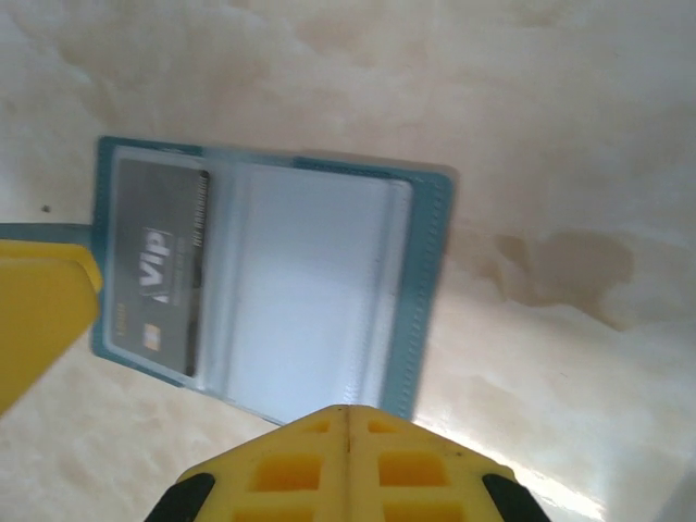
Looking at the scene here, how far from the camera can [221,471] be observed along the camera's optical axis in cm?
6.5

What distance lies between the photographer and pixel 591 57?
124 mm

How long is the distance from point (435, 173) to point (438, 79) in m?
0.031

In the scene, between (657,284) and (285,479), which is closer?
(285,479)

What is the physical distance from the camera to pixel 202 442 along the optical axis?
191 millimetres

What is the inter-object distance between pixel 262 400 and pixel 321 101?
0.119 meters

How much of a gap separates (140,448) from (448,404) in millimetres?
153

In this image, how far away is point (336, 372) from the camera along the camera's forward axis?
0.526 feet

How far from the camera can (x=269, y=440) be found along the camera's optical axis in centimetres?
7.4

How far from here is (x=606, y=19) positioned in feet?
0.400

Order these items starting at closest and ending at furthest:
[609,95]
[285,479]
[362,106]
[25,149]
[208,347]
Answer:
[285,479], [609,95], [362,106], [208,347], [25,149]

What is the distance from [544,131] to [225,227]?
0.120 metres

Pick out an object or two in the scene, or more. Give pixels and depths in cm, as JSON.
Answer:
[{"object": "flat teal card holder", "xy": [315, 283], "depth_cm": 15.9}]

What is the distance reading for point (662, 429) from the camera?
12.6 centimetres

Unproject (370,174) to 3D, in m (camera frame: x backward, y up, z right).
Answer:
(-0.151, 0.032, 0.008)

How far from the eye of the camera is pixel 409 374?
152 mm

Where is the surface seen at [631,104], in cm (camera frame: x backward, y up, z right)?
(-12.2, 4.6, 8.1)

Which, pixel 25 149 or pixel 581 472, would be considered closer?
pixel 581 472
